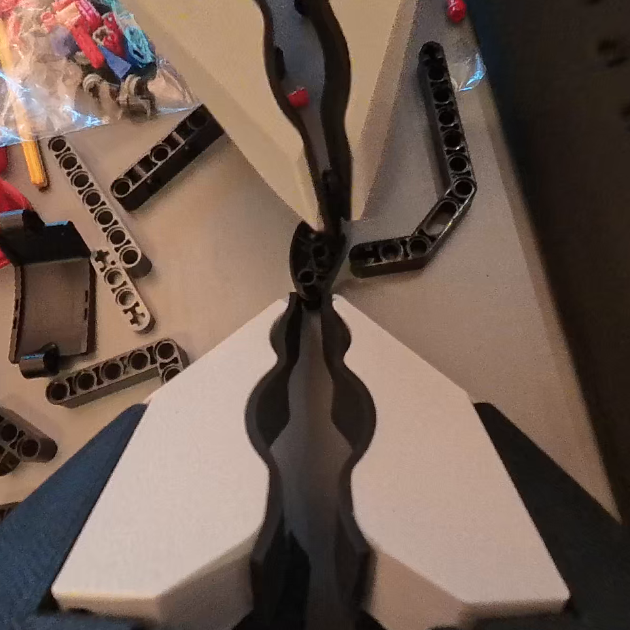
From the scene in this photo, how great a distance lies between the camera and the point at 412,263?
0.498ft

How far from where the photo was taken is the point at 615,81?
14.9 centimetres

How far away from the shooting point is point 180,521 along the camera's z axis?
7.1cm

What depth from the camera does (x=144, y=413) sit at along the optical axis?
0.092 metres

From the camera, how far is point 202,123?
6.91 inches

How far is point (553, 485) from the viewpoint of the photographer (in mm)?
77

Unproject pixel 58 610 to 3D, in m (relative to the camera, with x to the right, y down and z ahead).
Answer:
(-0.031, 0.036, 0.060)

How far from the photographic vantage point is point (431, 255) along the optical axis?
6.02 inches

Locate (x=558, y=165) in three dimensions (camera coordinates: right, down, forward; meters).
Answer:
(0.067, -0.040, 0.148)

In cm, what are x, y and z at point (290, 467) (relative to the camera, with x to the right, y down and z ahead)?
(-0.7, 4.3, 14.1)

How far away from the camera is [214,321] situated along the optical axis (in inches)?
6.20

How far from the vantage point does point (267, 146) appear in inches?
4.73
